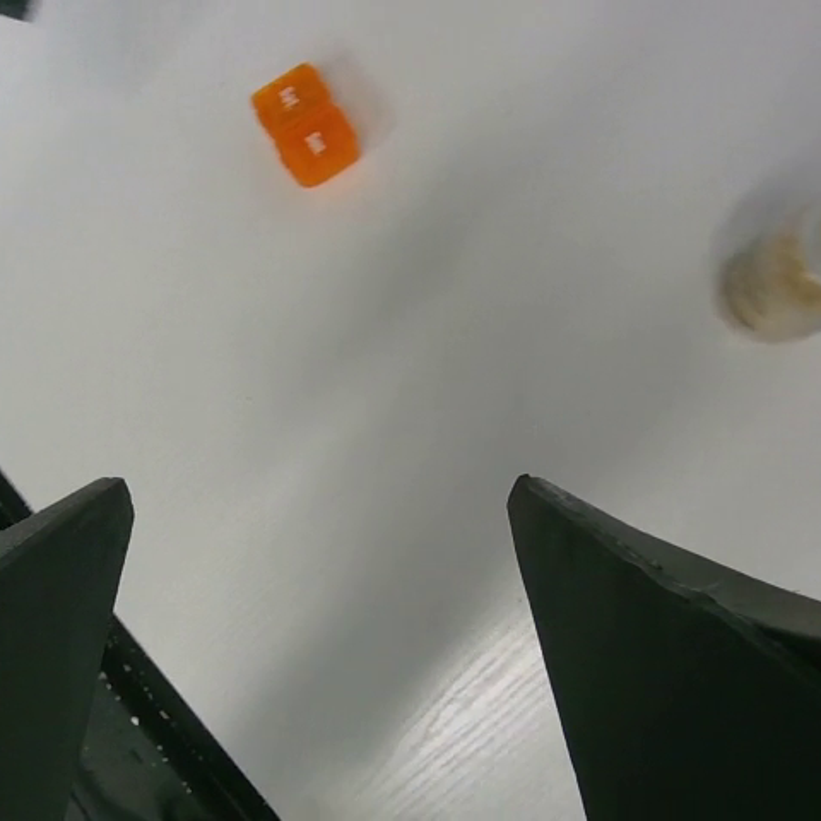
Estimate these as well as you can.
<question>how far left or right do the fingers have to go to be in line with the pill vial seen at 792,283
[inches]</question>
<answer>7.3 in right.</answer>
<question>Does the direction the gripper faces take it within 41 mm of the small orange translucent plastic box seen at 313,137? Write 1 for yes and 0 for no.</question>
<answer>0</answer>
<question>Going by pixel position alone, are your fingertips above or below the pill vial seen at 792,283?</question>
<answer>Below.</answer>
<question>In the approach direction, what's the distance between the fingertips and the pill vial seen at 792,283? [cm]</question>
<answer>12.3 cm.</answer>
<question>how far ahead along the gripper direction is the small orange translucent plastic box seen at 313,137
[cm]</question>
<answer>25.8 cm.</answer>
